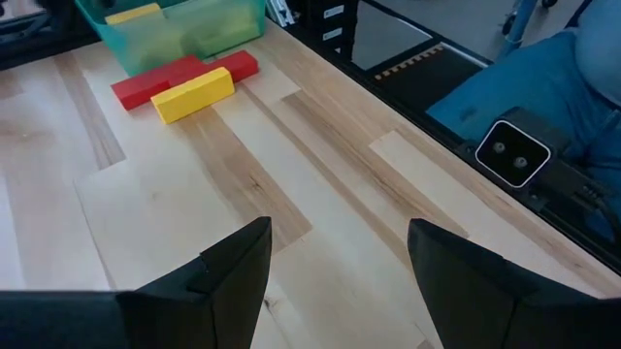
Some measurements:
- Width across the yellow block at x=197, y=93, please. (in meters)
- 0.026 m.
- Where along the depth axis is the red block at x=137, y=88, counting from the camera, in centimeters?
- 30.7 cm.
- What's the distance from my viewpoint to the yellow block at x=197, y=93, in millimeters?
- 296 mm.
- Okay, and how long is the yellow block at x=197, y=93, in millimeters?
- 74 mm.
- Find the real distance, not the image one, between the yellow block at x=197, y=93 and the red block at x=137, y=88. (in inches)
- 2.6 in.
